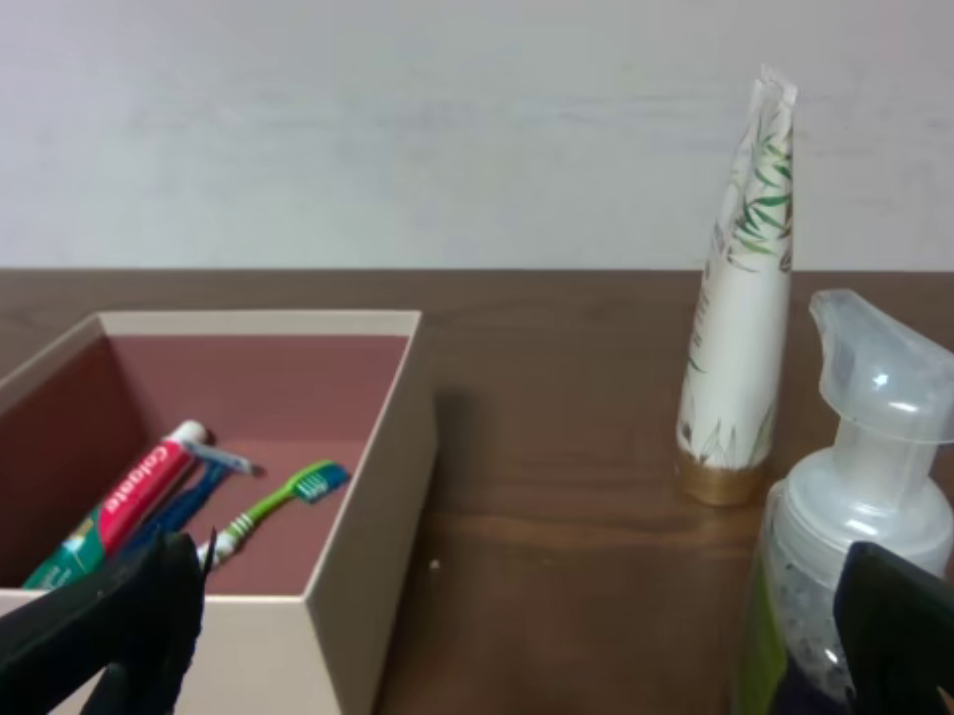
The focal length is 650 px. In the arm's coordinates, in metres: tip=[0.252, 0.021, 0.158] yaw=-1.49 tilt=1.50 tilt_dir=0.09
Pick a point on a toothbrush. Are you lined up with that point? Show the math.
Toothbrush: pixel (320, 477)
Where the gripper would land, going straight down: below the picture
Gap right in the picture: about -0.124 m
Gap up in the picture: about 0.214 m
Picture right, in the arm's axes = (cos(yaw), sin(yaw)) = (cos(-1.49), sin(-1.49)) = (0.081, -0.997)
Picture up, in the arm's axes = (-sin(yaw), cos(yaw)) = (0.997, 0.081)
Move = gap right * picture right + gap up * picture up = -0.124 * (0.081, -0.997) + 0.214 * (0.997, 0.081) = (0.203, 0.141) m
New position = tip + move = (0.252, 0.021) + (0.203, 0.141) = (0.455, 0.162) m
Length of the move = sqrt(0.203^2 + 0.141^2) = 0.247 m
Lined up (within 0.02 m)? 0.247 >= 0.02, so no
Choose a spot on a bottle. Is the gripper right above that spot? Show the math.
Bottle: pixel (909, 396)
Where the gripper would land, going straight down: below the picture
Gap right in the picture: about 0.087 m
Gap up in the picture: about 0.054 m
Picture right, in the arm's axes = (cos(yaw), sin(yaw)) = (cos(-1.49), sin(-1.49)) = (0.081, -0.997)
Picture up, in the arm's axes = (-sin(yaw), cos(yaw)) = (0.997, 0.081)
Move = gap right * picture right + gap up * picture up = 0.087 * (0.081, -0.997) + 0.054 * (0.997, 0.081) = (0.061, -0.082) m
New position = tip + move = (0.252, 0.021) + (0.061, -0.082) = (0.313, -0.061) m
Length of the move = sqrt(0.061^2 + (-0.082)^2) = 0.102 m
Lined up (within 0.02 m)? 0.102 >= 0.02, so no
